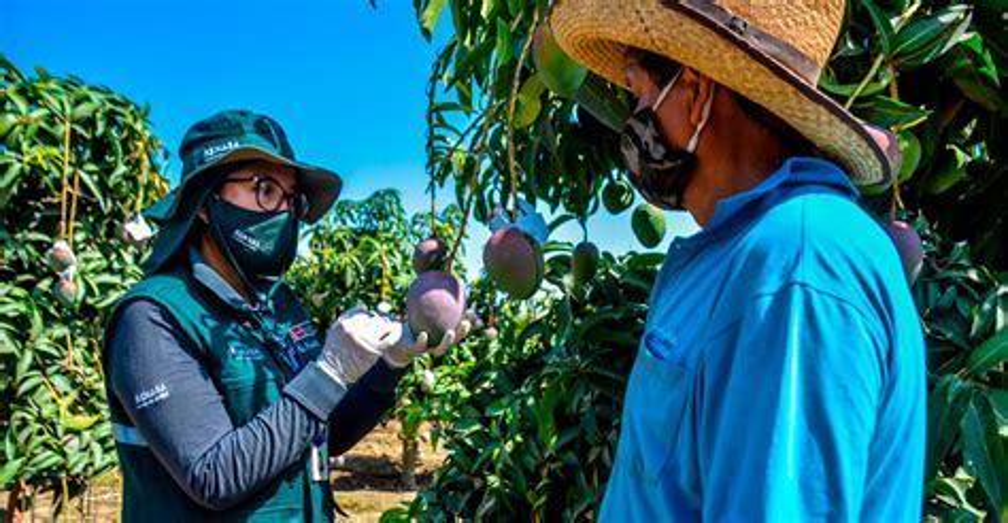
At what distance from the camera does the white latex glove at (420, 341) appear? No need to be exact.
It's 269 centimetres away.

depth check: the green wide-brim hat at (207, 173) vs the black face mask at (660, 156), which is farther
The green wide-brim hat.

Let's figure out how wide the green wide-brim hat at (207, 173) is. No need to be exact.
30 centimetres wide.

need width of the mango fruit at (434, 305)
No need to be exact.
Best guess: 10 centimetres.

